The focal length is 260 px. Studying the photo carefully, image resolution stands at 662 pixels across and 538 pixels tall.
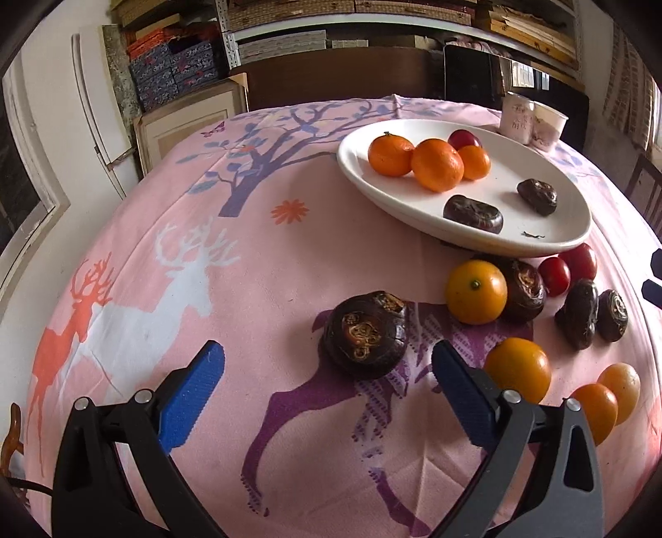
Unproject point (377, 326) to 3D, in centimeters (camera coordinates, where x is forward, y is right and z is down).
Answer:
(11.4, 2.3, 2.5)

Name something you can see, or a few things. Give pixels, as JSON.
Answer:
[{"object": "white oval plate", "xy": [550, 194]}, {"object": "large dark water chestnut", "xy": [364, 334]}]

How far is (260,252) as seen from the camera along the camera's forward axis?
0.185 meters

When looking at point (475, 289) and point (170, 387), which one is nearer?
point (170, 387)

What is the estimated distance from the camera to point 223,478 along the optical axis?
87mm

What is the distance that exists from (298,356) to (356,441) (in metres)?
0.055

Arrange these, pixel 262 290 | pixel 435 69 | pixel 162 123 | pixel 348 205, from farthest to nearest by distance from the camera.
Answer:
pixel 162 123 > pixel 435 69 > pixel 348 205 > pixel 262 290

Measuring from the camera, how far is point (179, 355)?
0.134m

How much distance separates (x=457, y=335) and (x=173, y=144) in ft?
4.408

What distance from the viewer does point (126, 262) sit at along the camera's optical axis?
0.191 m

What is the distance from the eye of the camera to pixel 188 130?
3.058ft

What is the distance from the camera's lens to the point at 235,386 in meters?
0.121

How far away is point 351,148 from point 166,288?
204mm

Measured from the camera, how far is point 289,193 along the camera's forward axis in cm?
23.2

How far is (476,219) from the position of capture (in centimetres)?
13.4

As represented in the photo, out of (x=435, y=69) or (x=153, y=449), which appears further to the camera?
(x=435, y=69)

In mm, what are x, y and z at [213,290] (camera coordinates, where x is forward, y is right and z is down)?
(166, -80, 13)

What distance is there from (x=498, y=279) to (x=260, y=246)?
16.2 centimetres
